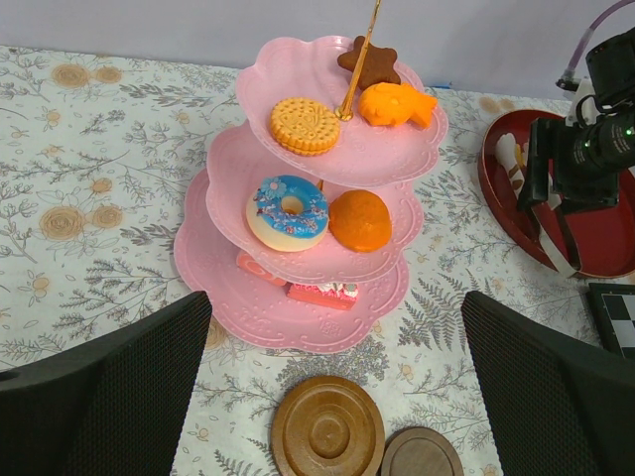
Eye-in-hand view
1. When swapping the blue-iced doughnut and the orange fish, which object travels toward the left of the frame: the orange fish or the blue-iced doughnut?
the orange fish
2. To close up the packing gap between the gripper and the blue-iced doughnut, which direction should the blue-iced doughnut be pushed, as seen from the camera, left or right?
right
